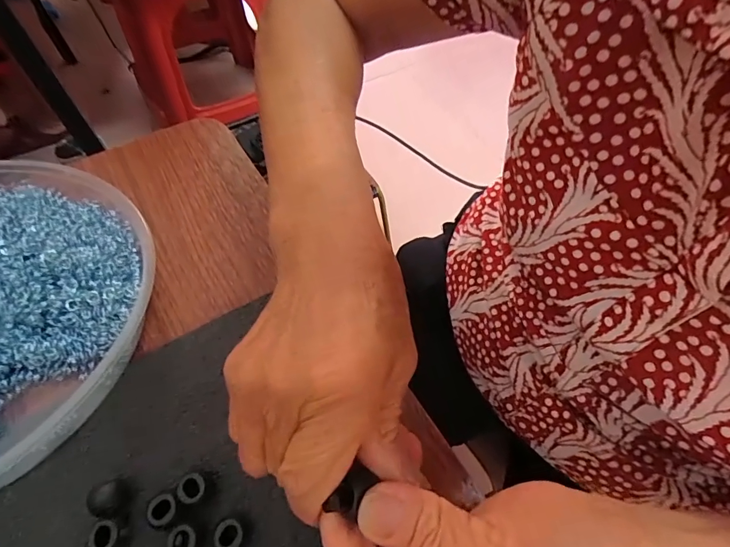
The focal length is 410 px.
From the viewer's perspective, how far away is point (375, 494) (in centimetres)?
15.0

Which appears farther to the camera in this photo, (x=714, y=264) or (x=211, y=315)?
(x=211, y=315)

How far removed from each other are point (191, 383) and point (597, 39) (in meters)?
0.273

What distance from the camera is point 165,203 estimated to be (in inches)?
12.79

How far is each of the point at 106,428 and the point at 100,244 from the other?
0.369ft

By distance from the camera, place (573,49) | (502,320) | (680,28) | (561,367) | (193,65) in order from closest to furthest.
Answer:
(680,28), (573,49), (561,367), (502,320), (193,65)

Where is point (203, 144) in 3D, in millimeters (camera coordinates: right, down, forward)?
(-140, -112, 358)

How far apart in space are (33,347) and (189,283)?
9.4 cm

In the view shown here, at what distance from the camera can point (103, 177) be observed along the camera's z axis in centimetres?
33.1

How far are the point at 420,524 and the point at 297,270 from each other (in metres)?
0.107

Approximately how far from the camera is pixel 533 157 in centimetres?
23.3

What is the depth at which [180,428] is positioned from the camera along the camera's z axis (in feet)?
0.766

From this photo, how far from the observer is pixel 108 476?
22.1 centimetres

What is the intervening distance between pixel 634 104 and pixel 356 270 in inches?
5.85

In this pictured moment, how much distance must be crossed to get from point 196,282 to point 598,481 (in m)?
0.318

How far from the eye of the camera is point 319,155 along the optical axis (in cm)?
19.7

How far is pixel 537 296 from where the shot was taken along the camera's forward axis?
285 mm

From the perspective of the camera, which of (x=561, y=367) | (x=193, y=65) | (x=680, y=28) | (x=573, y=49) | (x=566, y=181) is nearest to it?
(x=680, y=28)

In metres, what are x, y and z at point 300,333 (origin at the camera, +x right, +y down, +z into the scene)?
(-0.024, 0.022, 0.153)

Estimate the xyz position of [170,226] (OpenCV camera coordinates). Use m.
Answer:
(-0.148, -0.036, 0.315)

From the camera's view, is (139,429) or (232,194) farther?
(232,194)

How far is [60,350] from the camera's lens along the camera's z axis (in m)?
0.244

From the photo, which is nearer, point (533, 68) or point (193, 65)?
point (533, 68)
